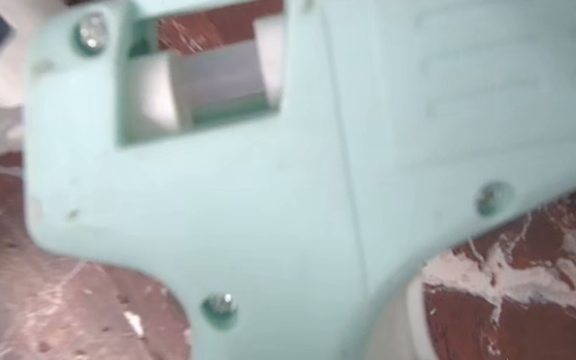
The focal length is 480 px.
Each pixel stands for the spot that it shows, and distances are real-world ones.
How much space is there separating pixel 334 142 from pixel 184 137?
0.019 metres

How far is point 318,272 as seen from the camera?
65 millimetres

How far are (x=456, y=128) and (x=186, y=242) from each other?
0.037m

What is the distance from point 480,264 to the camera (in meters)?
0.193

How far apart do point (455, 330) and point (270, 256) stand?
15.2 cm

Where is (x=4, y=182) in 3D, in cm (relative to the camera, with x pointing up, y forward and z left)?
(-0.1, 19.2, 11.5)

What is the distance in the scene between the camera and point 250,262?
6.5cm

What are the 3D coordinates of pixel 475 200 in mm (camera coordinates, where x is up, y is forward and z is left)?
(-2, 62, -23)

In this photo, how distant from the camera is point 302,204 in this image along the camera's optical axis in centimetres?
6.2

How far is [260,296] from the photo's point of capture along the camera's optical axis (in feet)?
0.218

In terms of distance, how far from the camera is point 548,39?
59 millimetres

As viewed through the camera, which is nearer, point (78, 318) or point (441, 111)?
point (441, 111)

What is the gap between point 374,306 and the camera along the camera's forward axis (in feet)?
0.219

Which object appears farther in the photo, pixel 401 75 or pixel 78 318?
pixel 78 318

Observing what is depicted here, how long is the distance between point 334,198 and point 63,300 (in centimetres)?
16.9

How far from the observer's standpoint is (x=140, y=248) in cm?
6.6

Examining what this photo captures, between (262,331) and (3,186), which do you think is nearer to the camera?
(262,331)

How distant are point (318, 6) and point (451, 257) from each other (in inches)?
6.04

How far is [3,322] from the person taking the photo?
7.68 inches

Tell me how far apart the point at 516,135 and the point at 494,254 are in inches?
5.72

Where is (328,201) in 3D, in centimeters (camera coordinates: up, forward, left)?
(-0.2, 6.2, -0.5)
